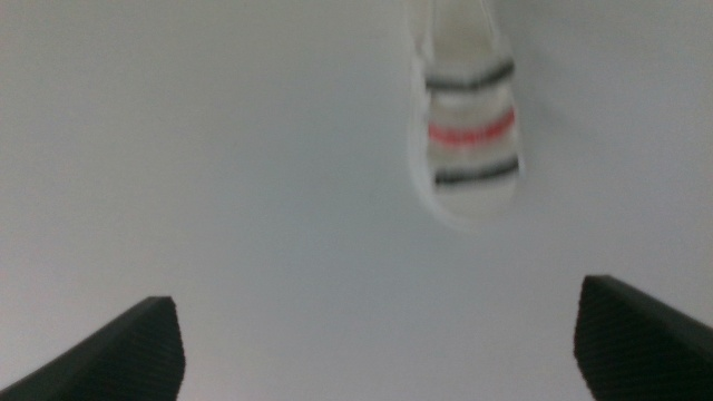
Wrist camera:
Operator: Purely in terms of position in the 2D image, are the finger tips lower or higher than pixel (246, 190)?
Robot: lower
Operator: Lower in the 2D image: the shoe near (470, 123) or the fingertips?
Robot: the fingertips
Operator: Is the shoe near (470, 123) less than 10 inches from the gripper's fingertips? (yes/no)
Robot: yes
